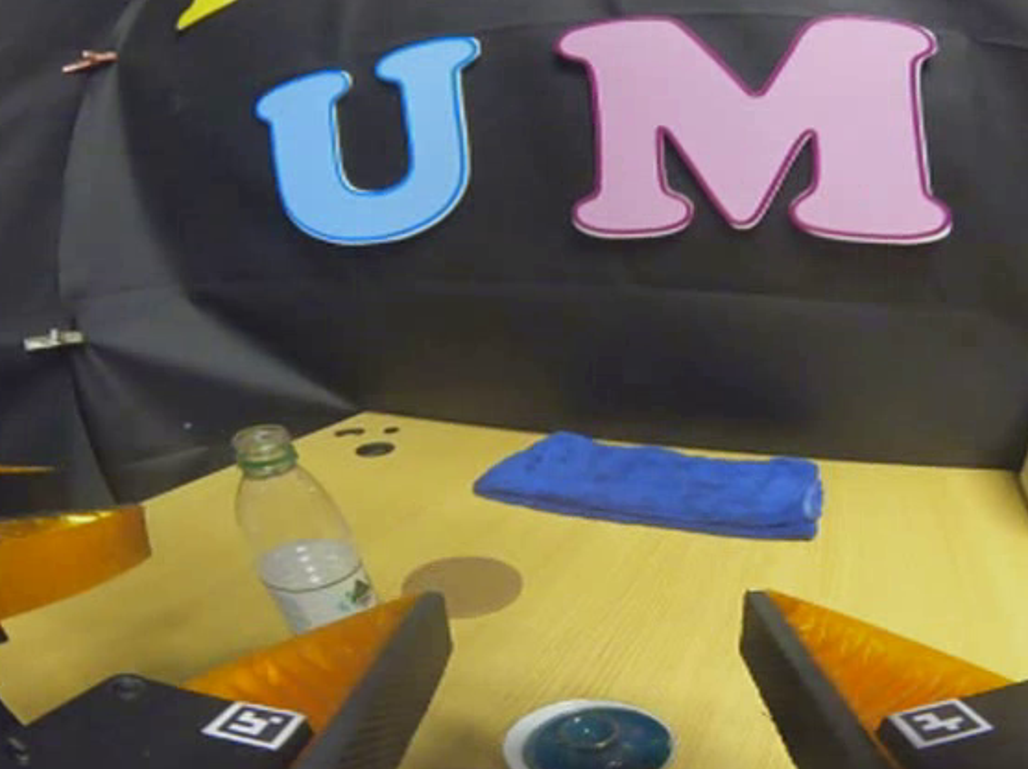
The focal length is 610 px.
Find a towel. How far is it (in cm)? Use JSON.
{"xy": [648, 482], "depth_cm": 66.3}
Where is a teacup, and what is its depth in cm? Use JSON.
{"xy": [587, 747], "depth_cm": 32.1}
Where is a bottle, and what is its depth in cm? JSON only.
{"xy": [301, 530], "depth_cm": 28.0}
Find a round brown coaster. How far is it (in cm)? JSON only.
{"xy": [462, 585], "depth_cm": 51.5}
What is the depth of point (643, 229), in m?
0.594
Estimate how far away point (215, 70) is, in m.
0.618
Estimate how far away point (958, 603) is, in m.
0.423
